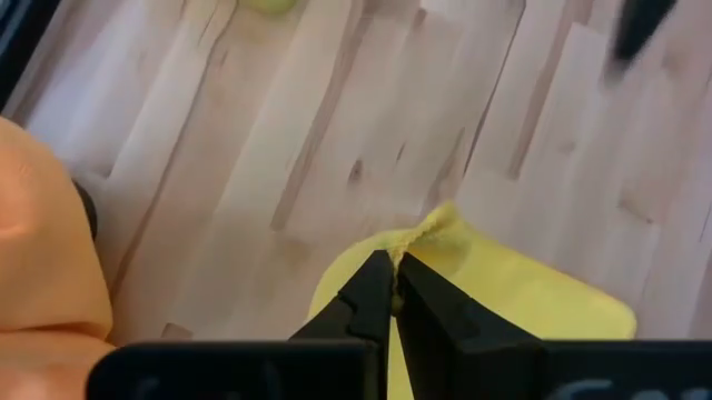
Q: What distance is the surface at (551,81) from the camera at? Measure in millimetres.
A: 308 millimetres
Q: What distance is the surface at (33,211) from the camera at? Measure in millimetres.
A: 184 millimetres
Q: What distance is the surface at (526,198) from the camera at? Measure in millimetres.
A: 298 millimetres
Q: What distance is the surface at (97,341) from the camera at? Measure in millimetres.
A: 246 millimetres
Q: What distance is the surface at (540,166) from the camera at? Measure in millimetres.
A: 301 millimetres
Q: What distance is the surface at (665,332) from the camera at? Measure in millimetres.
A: 294 millimetres
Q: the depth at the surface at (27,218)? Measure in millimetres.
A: 182 millimetres
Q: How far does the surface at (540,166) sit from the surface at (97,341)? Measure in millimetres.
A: 360 millimetres
